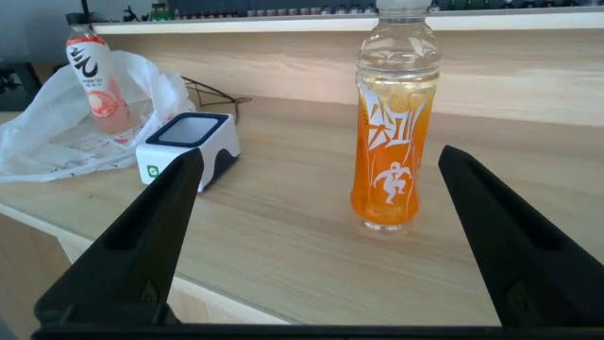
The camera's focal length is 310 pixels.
Question: What's the camera's distance to pixel (x=260, y=186)?
Answer: 0.406 m

Question: What's the camera's distance to pixel (x=262, y=167)?
Answer: 0.449 m

Question: What's the camera's distance to pixel (x=183, y=128)?
Answer: 0.433 m

Question: What's the camera's distance to pixel (x=32, y=183)?
Answer: 0.445 m

Question: What's the camera's distance to pixel (x=427, y=88)?
Answer: 0.236 m

Question: What's the camera's distance to pixel (x=282, y=92)?
Answer: 0.732 m

Question: Quick one: depth of pixel (x=448, y=103)?
Answer: 0.578 m

Question: How far do you reckon pixel (x=32, y=183) is from pixel (x=427, y=88)?
Answer: 0.536 m

